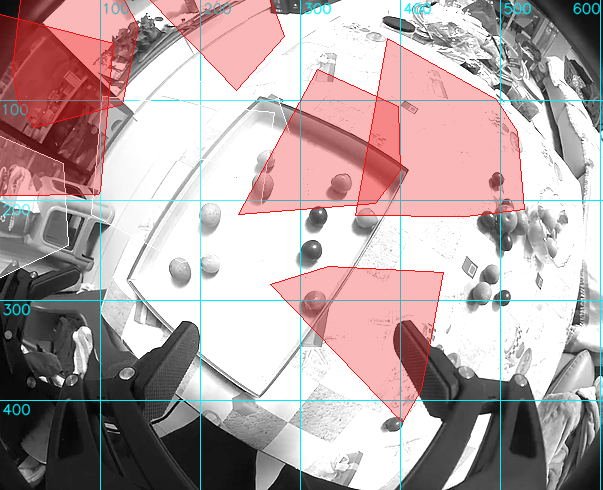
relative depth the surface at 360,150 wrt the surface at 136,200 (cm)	-67.9
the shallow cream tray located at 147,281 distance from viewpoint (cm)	26.0
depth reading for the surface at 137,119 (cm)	99.4
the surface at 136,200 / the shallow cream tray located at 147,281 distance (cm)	93.8
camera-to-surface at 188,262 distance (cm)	24.6
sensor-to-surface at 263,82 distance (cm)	28.2
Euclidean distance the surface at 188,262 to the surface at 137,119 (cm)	142.7
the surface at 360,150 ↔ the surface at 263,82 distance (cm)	19.6
